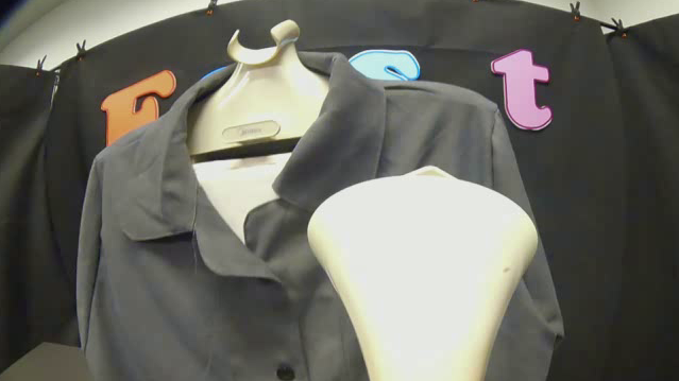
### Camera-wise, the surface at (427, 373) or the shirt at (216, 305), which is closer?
That's the surface at (427, 373).

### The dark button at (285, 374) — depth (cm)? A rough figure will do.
24 centimetres.

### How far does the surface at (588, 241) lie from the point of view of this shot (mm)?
The surface at (588, 241) sits about 829 millimetres away.

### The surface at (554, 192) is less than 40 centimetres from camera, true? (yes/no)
no

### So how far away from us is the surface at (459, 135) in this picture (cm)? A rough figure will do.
Its depth is about 28 centimetres.

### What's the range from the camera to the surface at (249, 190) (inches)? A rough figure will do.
I'd say 11 inches.

